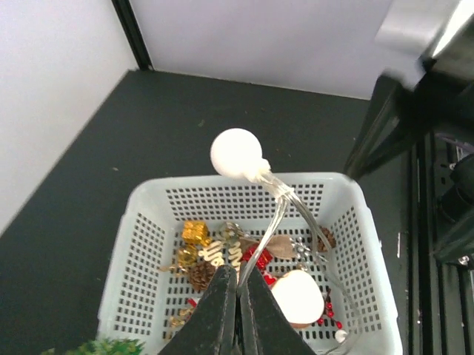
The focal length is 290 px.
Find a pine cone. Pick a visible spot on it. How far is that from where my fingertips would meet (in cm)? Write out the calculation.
Where the fingertips would meet: at (239, 279), depth ≈ 9.6 cm
Pine cone: at (201, 274), depth ≈ 43.5 cm
Ahead = object depth − fingertip depth = 43.5 − 9.6 = 33.9 cm
Right of the fingertips ≈ -5.5 cm
Down from the fingertips ≈ 10.8 cm
Total distance = √(ahead² + right² + down²) = √(33.9² + (-5.5)² + 10.8²) = 36.0 cm
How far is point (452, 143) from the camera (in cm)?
57.2
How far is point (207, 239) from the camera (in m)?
0.495
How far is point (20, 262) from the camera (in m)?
0.511
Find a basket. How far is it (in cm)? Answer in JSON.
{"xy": [142, 296], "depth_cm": 41.8}
